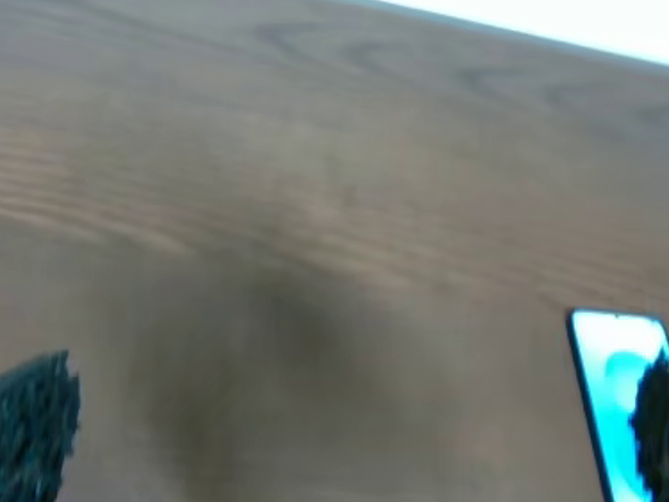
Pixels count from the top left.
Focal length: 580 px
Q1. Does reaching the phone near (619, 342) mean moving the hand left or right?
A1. Should be right.

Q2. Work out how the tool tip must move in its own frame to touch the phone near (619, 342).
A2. You'd move 18.0 centimeters to the right, 20.3 centimeters down and 24.3 centimeters forward.

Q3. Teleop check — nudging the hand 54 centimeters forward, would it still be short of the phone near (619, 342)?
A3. No

